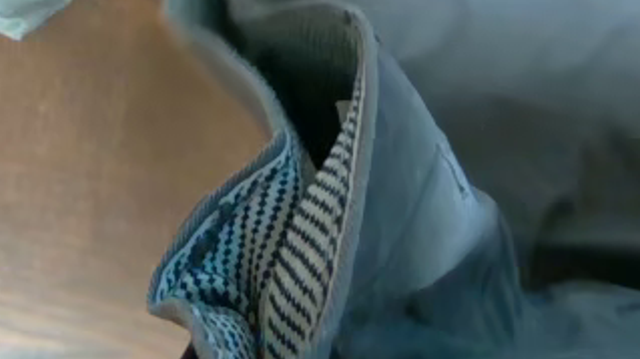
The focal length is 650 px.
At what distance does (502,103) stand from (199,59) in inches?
7.71

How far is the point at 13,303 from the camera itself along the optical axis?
1.071 feet

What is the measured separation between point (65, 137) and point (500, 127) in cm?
26.5

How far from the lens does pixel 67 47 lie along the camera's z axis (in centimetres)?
34.9

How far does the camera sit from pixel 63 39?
1.143ft

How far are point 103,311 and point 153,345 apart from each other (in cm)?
3.2

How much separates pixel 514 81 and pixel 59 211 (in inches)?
11.47

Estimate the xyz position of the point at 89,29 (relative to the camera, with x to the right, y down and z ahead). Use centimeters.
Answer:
(-13.1, -8.5, 35.4)

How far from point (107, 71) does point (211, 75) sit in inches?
2.34

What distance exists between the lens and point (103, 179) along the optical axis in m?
0.35

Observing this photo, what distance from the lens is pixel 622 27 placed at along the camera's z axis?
1.506ft

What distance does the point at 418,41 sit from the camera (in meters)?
0.41

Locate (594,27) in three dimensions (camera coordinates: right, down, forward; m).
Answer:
(0.186, -0.105, 0.452)

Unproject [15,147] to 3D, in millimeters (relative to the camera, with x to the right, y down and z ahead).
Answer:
(-163, -17, 334)

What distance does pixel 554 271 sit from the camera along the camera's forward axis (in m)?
0.41

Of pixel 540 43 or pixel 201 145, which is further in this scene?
pixel 540 43

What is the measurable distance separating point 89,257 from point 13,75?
0.11 meters

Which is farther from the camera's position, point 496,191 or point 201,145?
point 496,191

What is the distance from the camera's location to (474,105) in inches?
16.54

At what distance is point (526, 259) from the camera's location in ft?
1.32
